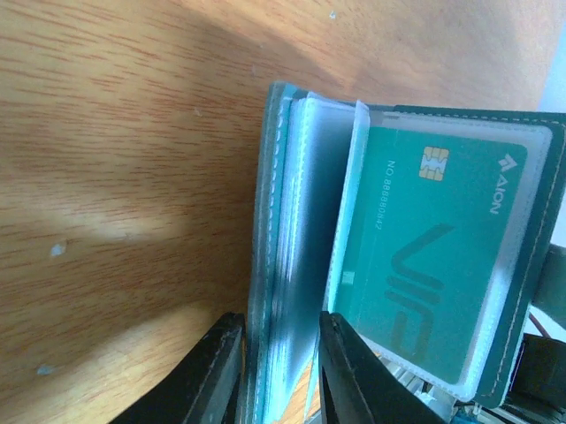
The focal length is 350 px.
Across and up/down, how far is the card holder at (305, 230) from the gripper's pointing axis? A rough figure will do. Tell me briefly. It's 6 mm to the right and 25 mm up.
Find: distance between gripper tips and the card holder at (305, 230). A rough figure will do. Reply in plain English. Distance from the fingertips to the card holder at (305, 230): 29 mm.
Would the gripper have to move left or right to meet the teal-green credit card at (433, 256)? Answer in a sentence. To grasp the teal-green credit card at (433, 256), the jaws have to slide right.
